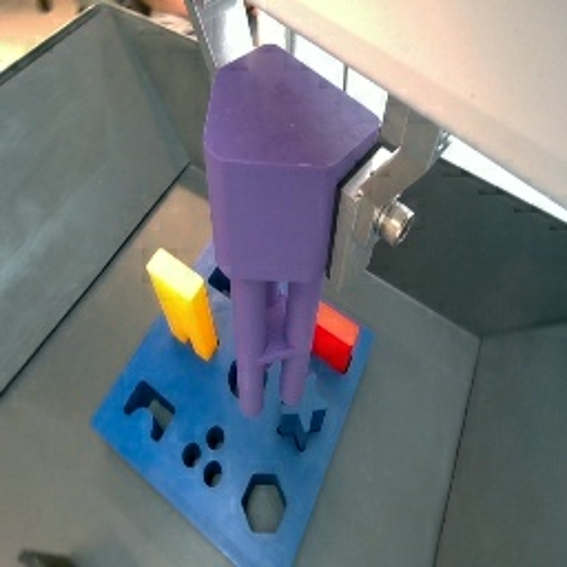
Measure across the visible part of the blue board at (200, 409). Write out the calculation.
True size ≈ 23.5 cm
Edges: (119, 380), (331, 457)
Apparent size = √((331 − 119)² + (457 − 380)²) = 226 px
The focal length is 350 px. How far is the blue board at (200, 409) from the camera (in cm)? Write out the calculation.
Distance from the camera = focal length × true size / apparent size = 350 × 23.5 / 226 = 36.4 cm
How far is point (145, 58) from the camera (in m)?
0.538
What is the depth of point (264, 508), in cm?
36.8
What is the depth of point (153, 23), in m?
0.502
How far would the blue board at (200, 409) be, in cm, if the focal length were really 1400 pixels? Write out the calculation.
Distance from the camera = focal length × true size / apparent size = 1400 × 23.5 / 226 = 145.6 cm
